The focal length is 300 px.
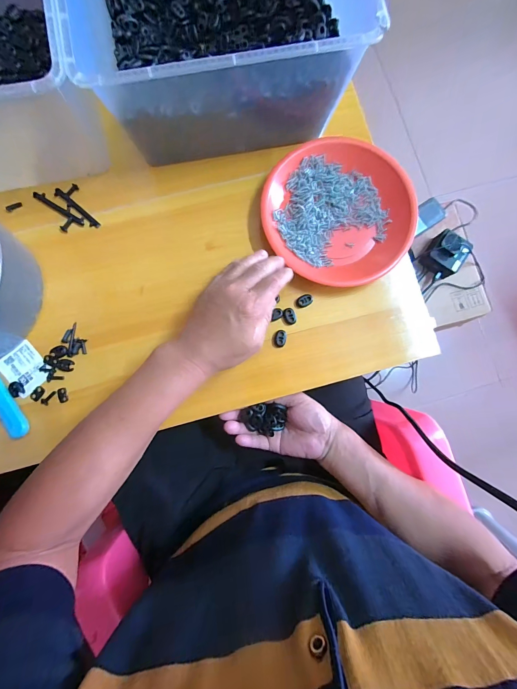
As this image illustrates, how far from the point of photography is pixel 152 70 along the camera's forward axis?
270mm

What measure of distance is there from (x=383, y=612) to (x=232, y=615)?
0.11m

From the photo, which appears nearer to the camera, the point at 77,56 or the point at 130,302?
the point at 77,56

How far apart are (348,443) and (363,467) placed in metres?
0.03

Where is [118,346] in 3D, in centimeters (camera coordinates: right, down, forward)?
(-17.8, 0.2, 38.4)

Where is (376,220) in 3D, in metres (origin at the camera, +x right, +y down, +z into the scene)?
(0.158, -0.166, 0.402)

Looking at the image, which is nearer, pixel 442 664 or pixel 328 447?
pixel 442 664

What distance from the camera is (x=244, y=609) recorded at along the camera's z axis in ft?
0.76

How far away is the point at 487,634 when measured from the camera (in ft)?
0.64

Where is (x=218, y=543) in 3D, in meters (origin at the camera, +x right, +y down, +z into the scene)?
(-0.042, 0.213, 0.321)

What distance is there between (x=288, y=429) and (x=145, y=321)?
0.791 ft

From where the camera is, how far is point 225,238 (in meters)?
0.40

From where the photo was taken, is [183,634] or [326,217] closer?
[183,634]

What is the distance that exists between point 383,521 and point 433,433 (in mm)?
129

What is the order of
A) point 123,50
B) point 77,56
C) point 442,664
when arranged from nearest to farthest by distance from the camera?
1. point 442,664
2. point 77,56
3. point 123,50

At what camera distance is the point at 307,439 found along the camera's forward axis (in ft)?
1.29

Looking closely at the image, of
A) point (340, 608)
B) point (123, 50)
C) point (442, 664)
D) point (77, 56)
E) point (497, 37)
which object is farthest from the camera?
point (497, 37)

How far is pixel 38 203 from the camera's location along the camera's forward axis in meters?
0.40

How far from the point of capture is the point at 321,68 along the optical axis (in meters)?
0.31

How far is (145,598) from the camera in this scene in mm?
273

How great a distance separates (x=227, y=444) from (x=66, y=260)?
13.16 inches

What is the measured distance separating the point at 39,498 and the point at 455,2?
6.998 feet

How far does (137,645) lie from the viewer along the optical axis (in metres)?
0.22
